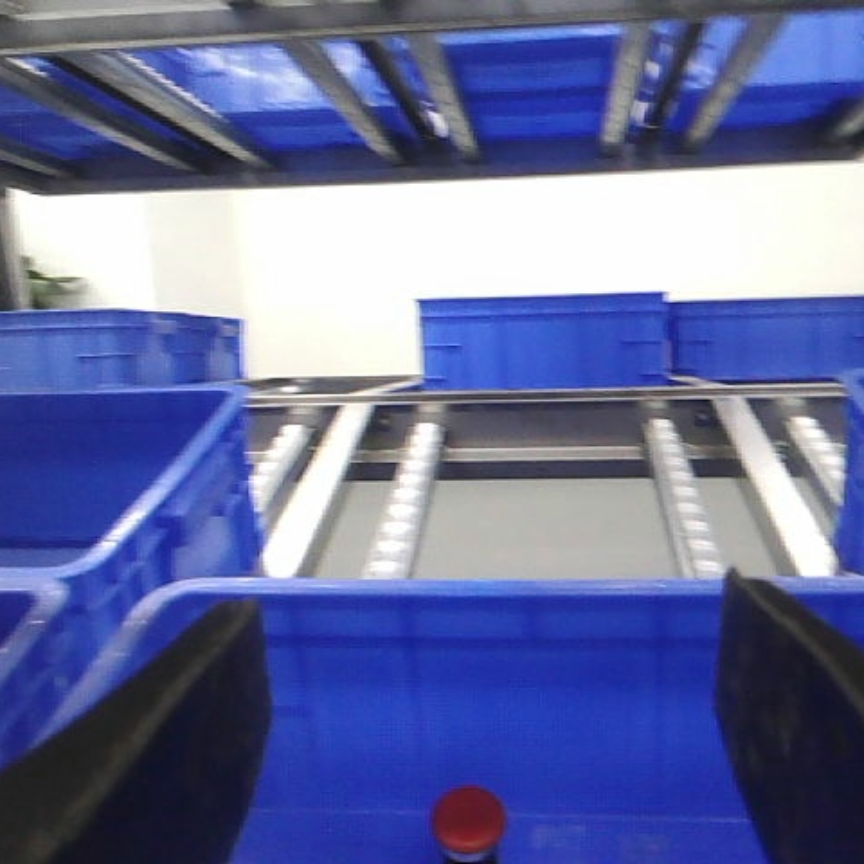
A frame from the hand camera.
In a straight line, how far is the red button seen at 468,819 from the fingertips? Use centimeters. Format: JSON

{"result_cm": 36.6}

